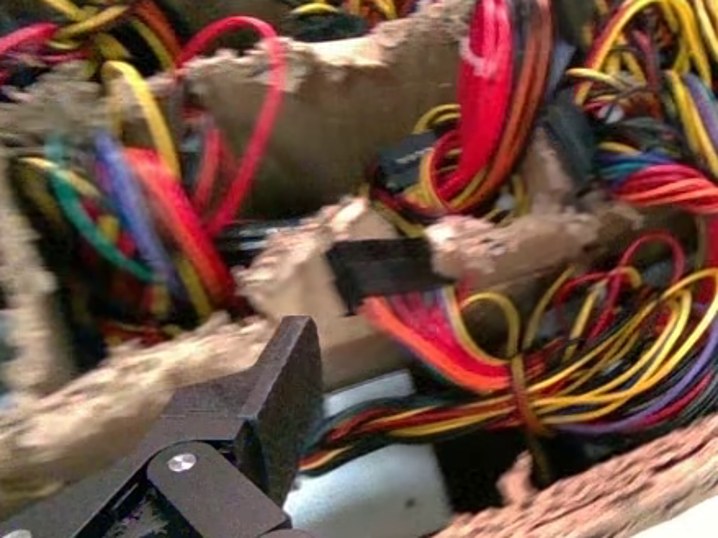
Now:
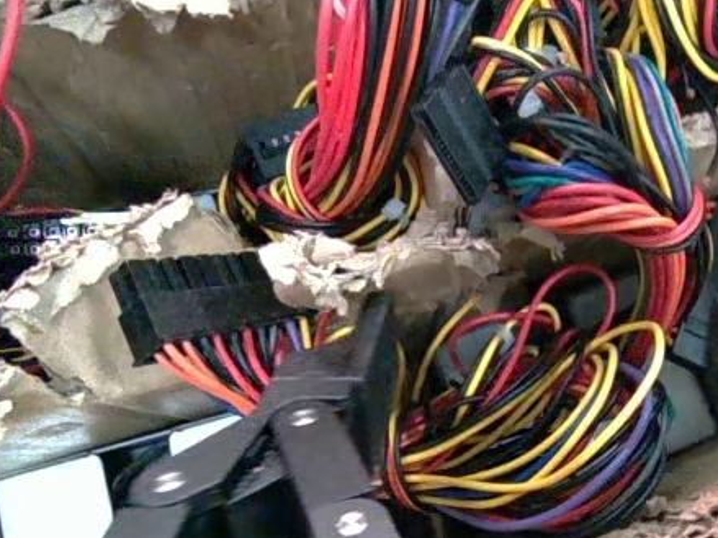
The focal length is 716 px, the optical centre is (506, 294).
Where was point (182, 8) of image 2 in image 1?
[351, 63]
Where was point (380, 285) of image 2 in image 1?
[514, 250]
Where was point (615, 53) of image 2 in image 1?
[672, 73]
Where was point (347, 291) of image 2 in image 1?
[492, 255]
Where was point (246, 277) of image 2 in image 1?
[411, 254]
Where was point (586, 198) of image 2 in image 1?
[660, 177]
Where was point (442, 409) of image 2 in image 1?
[553, 350]
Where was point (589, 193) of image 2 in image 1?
[662, 173]
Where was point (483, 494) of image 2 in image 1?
[593, 406]
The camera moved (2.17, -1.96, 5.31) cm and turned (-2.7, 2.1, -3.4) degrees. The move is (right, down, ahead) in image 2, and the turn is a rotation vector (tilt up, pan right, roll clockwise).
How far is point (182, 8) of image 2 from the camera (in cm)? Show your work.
Same point in image 1: (351, 63)
Lens distortion: small
With the camera's turn undone = (351, 63) rotated by (2.7, -2.1, 3.4) degrees = (336, 13)
Parallax in x = 336 - 182 = 154 px
Pixels from centre = 336 - 506 = -170 px
Depth = (focal length * move right - pixels from centre * move ahead) / parallax = (716 * 2.17 - (-170) * 5.31) / 154 = (1553.72 - (-902.7)) / 154 = 2456.42 / 154 = 16.0 cm
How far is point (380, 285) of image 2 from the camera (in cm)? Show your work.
Same point in image 1: (514, 250)
Lens distortion: small
With the camera's turn undone = (514, 250) rotated by (2.7, -2.1, 3.4) degrees = (491, 216)
Parallax in x = 491 - 380 = 111 px
Pixels from centre = 491 - 506 = -15 px
Depth = (focal length * move right - pixels from centre * move ahead) / parallax = (716 * 2.17 - (-15) * 5.31) / 111 = (1553.72 - (-79.65)) / 111 = 1633.37 / 111 = 14.7 cm
